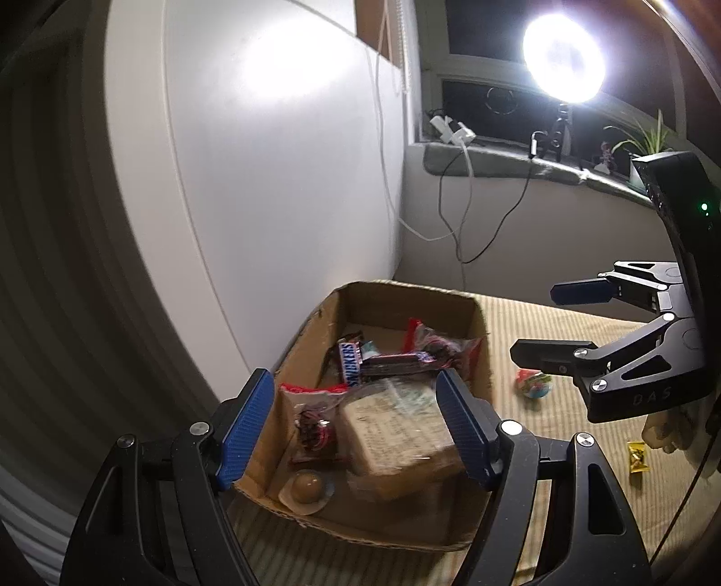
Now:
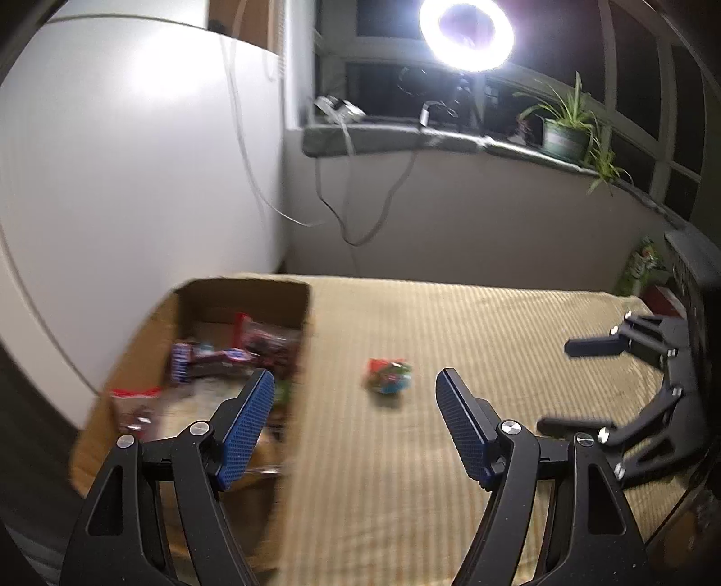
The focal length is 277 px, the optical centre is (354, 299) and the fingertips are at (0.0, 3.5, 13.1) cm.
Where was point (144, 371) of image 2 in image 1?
[312, 367]
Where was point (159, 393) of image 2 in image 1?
[344, 390]
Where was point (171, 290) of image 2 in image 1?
[335, 291]
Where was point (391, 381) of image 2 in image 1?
[536, 388]
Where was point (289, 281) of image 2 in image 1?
[455, 294]
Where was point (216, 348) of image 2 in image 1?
[381, 349]
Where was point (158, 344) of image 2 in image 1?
[321, 342]
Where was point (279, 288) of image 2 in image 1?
[446, 299]
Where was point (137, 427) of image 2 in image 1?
[324, 424]
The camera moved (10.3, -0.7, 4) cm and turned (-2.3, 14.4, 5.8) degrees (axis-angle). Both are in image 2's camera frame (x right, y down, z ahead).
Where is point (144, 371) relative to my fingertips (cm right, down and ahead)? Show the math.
Match in image 1: (312, 367)
Lens distortion: too large to triangulate
Depth: about 20.7 cm
Right of the camera: about -20.6 cm
Down from the camera: about 7.1 cm
From the fingertips = (right, down, depth) - fingertips = (-20.6, 7.1, 20.7) - (0.0, 3.5, 13.1) = (-20.6, 3.6, 7.6) cm
If I closed now, would that point be between the fingertips? no
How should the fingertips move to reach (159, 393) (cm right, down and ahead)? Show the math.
Match in image 1: (344, 390)
Lens distortion: too large to triangulate
Depth: about 17.4 cm
Right of the camera: about -15.9 cm
Down from the camera: about 7.6 cm
From the fingertips = (right, down, depth) - fingertips = (-15.9, 7.6, 17.4) - (0.0, 3.5, 13.1) = (-15.9, 4.1, 4.3) cm
If I closed now, would that point be between the fingertips? no
